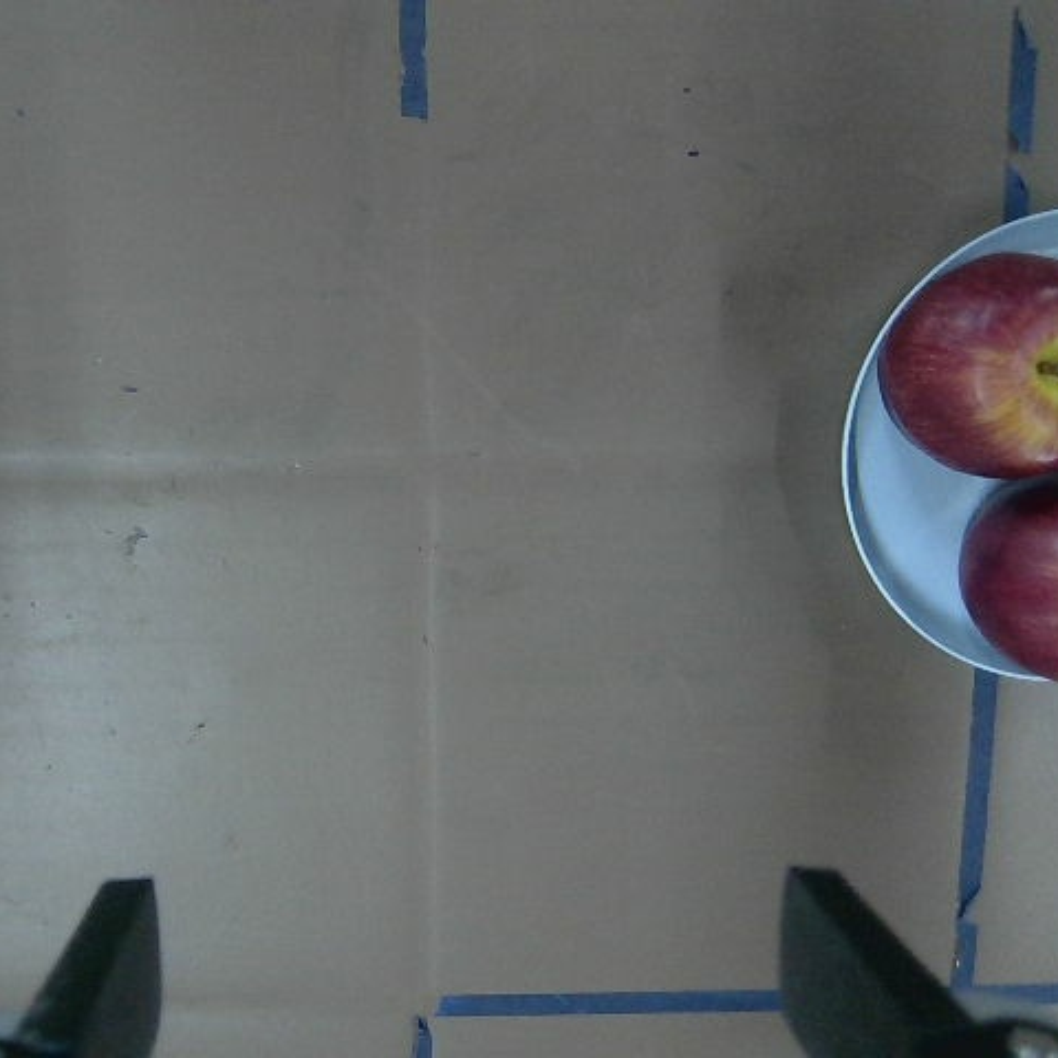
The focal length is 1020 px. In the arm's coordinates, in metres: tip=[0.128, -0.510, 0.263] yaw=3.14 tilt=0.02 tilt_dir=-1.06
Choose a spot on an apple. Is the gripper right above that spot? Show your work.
Apple: pixel (984, 358)
Spot straight below the gripper: (425, 621)
Error right in the image ≈ 0.185 m
Error up in the image ≈ 0.098 m
Image right, in the arm's axes = (cos(yaw), sin(yaw)) = (cos(3.14), sin(3.14)) = (-1.000, 0.002)
Image up, in the arm's axes = (-sin(yaw), cos(yaw)) = (-0.002, -1.000)
Move = error right · image right + error up · image up = 0.185 · (-1.000, 0.002) + 0.098 · (-0.002, -1.000) = (-0.185, -0.098) m
Goal = tip + move = (0.128, -0.510) + (-0.185, -0.098) = (-0.057, -0.608) m
Length of the move = √((-0.185)² + (-0.098)²) = 0.209 m
Lined up (within 0.02 m)? 0.209 ≥ 0.02, so no
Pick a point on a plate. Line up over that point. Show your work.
Plate: pixel (909, 505)
Spot straight below the gripper: (425, 621)
Error right in the image ≈ 0.193 m
Error up in the image ≈ 0.045 m
Image right, in the arm's axes = (cos(yaw), sin(yaw)) = (cos(3.14), sin(3.14)) = (-1.000, 0.002)
Image up, in the arm's axes = (-sin(yaw), cos(yaw)) = (-0.002, -1.000)
Move = error right · image right + error up · image up = 0.193 · (-1.000, 0.002) + 0.045 · (-0.002, -1.000) = (-0.193, -0.045) m
Goal = tip + move = (0.128, -0.510) + (-0.193, -0.045) = (-0.065, -0.555) m
Length of the move = √((-0.193)² + (-0.045)²) = 0.198 m
Already lined up (within 0.02 m)? 0.198 ≥ 0.02, so no
